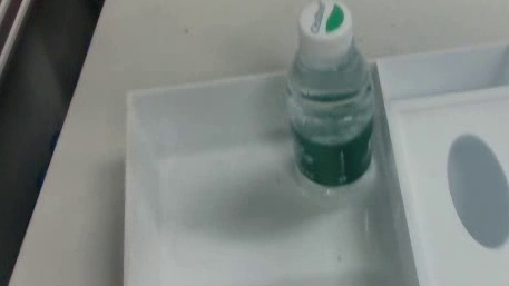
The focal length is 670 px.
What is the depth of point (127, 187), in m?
0.495
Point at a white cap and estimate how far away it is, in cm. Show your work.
Pixel: (325, 18)
Endpoints: (300, 32), (351, 32)
Span in the image = 351 - 300 = 51 px
Physical span: about 3.0 cm
Distance = focal length * physical span / span in the image = 670 * 3.0 / 51 = 39.4 cm
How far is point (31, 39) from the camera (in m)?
0.758
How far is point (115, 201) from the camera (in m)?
0.568
